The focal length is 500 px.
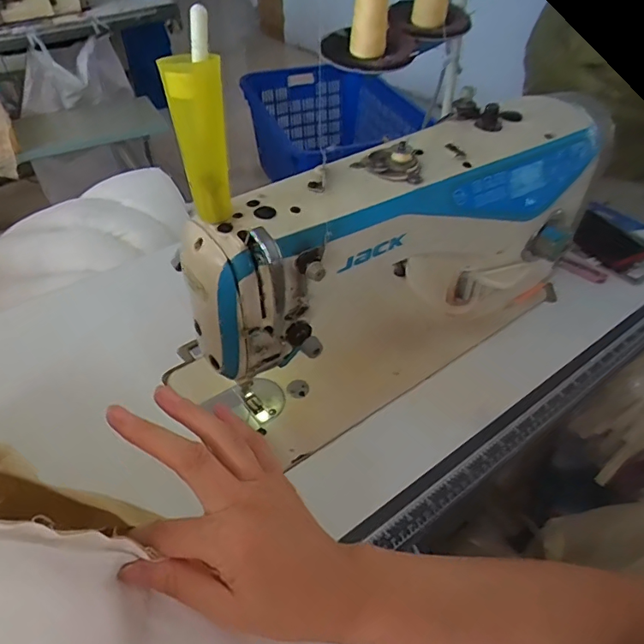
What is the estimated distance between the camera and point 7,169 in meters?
1.52

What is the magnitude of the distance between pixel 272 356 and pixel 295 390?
3.89 inches

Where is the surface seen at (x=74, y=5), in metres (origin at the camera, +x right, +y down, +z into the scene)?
(-0.788, -1.010, 1.592)

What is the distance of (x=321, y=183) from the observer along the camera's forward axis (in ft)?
1.37

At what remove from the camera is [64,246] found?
2.639 ft

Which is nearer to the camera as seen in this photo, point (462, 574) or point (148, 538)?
point (148, 538)

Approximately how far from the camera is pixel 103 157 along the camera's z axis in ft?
6.74

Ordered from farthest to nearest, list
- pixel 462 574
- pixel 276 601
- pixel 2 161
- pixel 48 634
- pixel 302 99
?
pixel 302 99
pixel 2 161
pixel 462 574
pixel 276 601
pixel 48 634

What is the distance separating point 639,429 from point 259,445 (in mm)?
632

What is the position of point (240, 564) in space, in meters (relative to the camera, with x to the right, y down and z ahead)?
(-0.041, 0.122, 0.251)

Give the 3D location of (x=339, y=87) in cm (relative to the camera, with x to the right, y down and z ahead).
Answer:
(8.0, -107.0, 227.9)

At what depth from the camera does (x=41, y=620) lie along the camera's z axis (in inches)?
8.39

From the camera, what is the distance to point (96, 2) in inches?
68.25

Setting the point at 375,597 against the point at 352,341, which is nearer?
the point at 375,597

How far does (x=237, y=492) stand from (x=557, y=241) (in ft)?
1.43

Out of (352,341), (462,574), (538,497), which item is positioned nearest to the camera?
(462,574)

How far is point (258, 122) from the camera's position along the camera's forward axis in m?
2.15

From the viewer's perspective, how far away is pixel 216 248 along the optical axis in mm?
374

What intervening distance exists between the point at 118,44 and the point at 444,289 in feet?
6.03

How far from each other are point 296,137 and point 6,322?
1.66m

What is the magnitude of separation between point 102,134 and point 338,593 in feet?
6.97

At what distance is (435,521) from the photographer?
18.51 inches

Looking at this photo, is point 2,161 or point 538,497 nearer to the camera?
point 538,497
